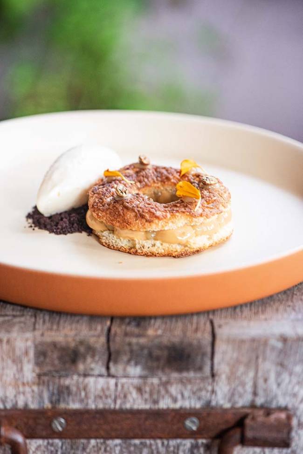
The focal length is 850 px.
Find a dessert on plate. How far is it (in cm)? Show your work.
Location: (160, 210)
Edges: (89, 207), (230, 211)
Span in pixels = √((230 − 89)² + (211 − 207)²) = 141 px
Actual span ≈ 8.2 cm
Depth = focal length × actual span / span in pixels = 850 × 8.2 / 141 = 49.4 cm
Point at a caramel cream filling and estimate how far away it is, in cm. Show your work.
Location: (167, 234)
Edges: (93, 230), (230, 220)
Span in pixels = √((230 − 93)² + (230 − 220)²) = 137 px
Actual span ≈ 7.8 cm
Depth = focal length × actual span / span in pixels = 850 × 7.8 / 137 = 48.4 cm
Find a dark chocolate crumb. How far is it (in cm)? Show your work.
Location: (60, 221)
Edges: (27, 220), (86, 222)
Span in pixels = √((86 − 27)² + (222 − 220)²) = 59 px
Actual span ≈ 3.6 cm
Depth = focal length × actual span / span in pixels = 850 × 3.6 / 59 = 51.9 cm
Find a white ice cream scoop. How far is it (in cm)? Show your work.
Location: (73, 177)
Edges: (38, 209), (108, 147)
Span in pixels = √((108 − 38)² + (209 − 147)²) = 94 px
Actual span ≈ 5.9 cm
Depth = focal length × actual span / span in pixels = 850 × 5.9 / 94 = 53.4 cm
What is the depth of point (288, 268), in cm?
45.2
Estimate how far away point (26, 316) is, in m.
0.446
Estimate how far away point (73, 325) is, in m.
0.437
